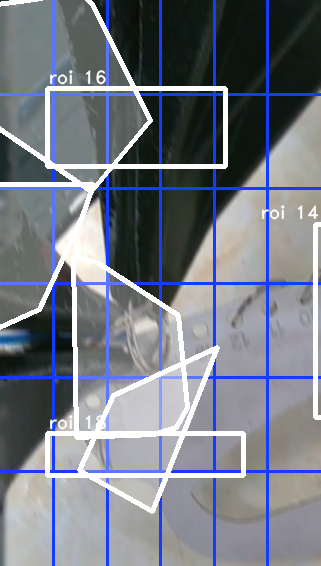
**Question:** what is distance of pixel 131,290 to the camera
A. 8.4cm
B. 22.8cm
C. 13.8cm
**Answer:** C

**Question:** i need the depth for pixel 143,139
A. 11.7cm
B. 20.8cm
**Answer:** A

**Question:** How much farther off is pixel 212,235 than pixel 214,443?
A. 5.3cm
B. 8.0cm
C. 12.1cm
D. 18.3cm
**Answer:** A

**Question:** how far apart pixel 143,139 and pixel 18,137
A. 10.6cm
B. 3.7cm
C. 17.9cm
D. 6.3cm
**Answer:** C

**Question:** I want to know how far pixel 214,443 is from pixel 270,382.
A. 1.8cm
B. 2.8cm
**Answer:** B

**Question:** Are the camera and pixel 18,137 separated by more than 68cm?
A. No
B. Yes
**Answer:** A

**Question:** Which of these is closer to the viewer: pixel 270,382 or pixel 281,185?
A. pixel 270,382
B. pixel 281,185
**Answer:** A

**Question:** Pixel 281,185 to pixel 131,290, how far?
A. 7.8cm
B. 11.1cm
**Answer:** B

